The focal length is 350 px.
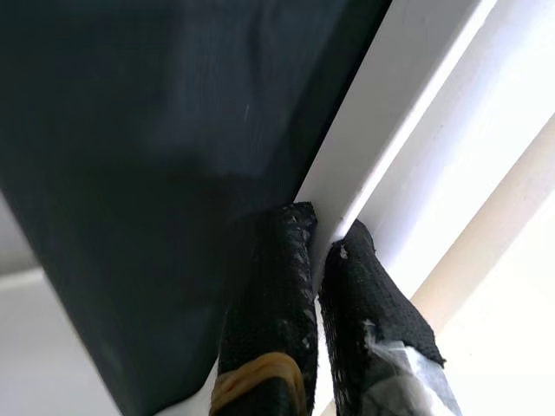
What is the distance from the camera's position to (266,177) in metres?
0.098

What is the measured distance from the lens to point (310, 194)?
8.8 cm

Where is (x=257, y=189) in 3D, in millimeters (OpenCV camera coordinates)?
(-5, -5, 98)

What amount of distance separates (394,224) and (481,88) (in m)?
0.039

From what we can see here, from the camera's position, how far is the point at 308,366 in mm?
57

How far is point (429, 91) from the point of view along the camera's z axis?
0.216 feet

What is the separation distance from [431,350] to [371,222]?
0.040m

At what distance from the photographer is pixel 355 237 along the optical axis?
0.250 ft

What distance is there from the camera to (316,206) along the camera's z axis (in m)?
0.085

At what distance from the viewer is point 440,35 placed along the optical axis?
6.5 cm

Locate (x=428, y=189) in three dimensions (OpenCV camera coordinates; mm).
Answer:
(40, -4, 91)

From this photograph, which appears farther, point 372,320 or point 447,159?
point 447,159

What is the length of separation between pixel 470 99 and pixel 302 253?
5.7cm

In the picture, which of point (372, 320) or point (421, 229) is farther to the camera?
point (421, 229)

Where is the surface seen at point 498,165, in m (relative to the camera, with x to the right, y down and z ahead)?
(0.061, -0.011, 0.095)

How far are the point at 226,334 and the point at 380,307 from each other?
0.027 m

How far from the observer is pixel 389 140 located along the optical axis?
0.228 feet

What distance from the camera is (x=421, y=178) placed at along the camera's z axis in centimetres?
9.0

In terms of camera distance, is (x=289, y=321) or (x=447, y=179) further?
(x=447, y=179)

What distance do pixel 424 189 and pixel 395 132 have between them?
0.094 feet

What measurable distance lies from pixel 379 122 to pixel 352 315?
0.129ft
